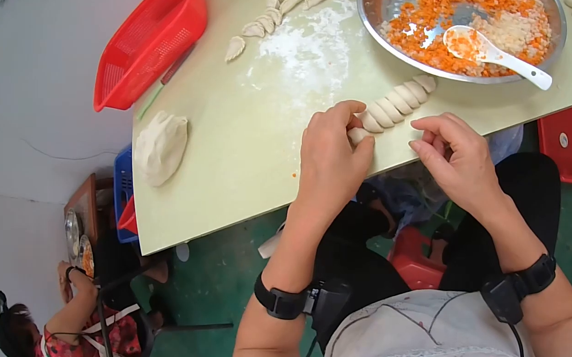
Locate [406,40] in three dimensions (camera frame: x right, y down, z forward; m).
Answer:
(0.138, -0.172, 0.292)

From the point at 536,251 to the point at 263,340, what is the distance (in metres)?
0.317

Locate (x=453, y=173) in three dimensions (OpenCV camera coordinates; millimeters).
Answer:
(157, -5, 233)

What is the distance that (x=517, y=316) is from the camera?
8.16 inches

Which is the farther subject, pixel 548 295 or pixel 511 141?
pixel 511 141

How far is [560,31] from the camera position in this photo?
0.177 meters

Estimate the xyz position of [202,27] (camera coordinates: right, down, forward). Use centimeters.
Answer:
(-17.8, -28.5, 47.6)

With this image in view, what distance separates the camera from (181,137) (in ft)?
1.399

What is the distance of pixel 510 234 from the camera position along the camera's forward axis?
212mm

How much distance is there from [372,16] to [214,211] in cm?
33.5

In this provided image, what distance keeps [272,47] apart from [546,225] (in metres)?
0.562

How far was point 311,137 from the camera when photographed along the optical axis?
10.95 inches

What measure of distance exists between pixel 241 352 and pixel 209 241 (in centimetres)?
105.2

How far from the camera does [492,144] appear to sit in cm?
66.7

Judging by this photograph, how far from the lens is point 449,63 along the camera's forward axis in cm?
25.6

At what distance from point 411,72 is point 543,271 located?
0.926ft

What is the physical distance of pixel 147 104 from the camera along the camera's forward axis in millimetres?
516

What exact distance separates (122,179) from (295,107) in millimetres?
1139

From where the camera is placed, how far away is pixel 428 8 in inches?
11.44
